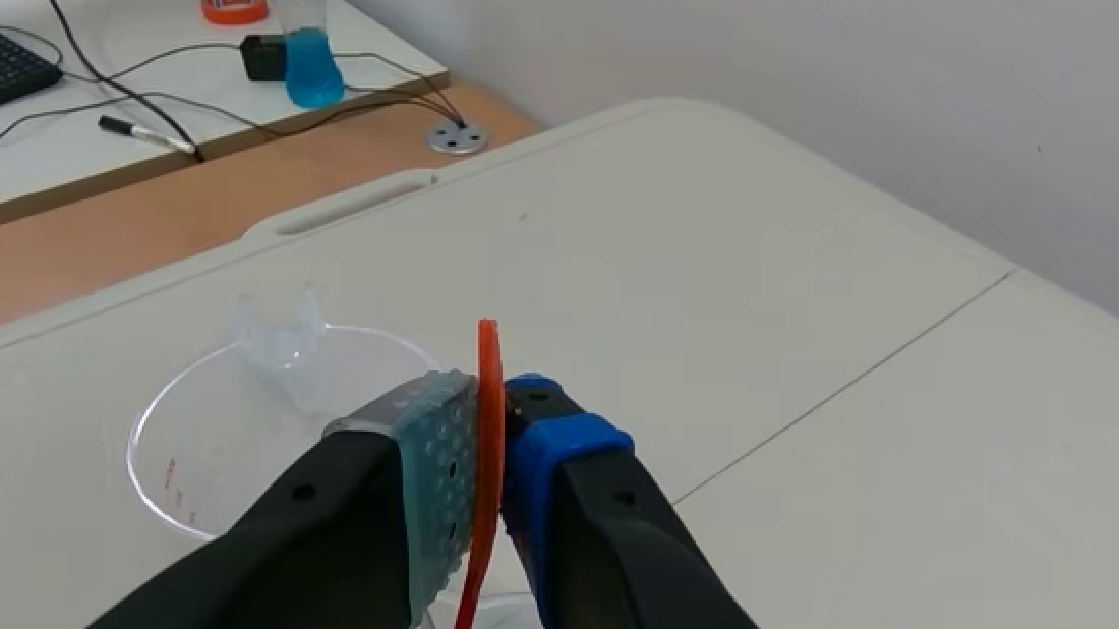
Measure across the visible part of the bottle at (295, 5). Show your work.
Real span: about 5.9 cm
Edge pixels: (274, 9), (324, 1)
Apparent span = sqrt((324 - 274)^2 + (9 - 1)^2) = 51 px
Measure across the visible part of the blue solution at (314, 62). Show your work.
Real span: about 8.9 cm
Edge pixels: (314, 29), (314, 106)
Apparent span = 106 - 29 = 77 px
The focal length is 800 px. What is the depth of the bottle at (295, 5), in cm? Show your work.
Depth = focal length * real span / apparent span = 800 * 5.9 / 51 = 92.5 cm
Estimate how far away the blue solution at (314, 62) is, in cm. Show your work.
Depth = focal length * real span / apparent span = 800 * 8.9 / 77 = 92.5 cm
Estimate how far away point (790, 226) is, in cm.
47.0
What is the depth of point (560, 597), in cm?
10.2
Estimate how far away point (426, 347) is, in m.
0.39
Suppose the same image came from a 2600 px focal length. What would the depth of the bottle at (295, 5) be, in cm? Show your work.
Depth = focal length * real span / apparent span = 2600 * 5.9 / 51 = 300.8 cm
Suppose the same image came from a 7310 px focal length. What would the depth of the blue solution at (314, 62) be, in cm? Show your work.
Depth = focal length * real span / apparent span = 7310 * 8.9 / 77 = 844.9 cm
